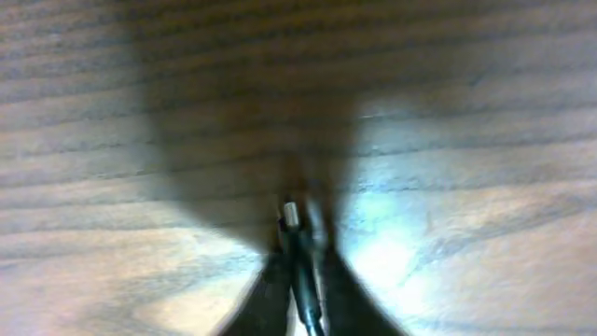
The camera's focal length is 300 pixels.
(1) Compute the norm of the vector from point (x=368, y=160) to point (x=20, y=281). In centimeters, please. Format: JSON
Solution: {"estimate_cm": 12.4}
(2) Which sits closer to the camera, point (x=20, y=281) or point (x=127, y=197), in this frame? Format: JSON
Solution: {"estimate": "point (x=127, y=197)"}
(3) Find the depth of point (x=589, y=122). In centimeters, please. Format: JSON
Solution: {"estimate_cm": 7.0}
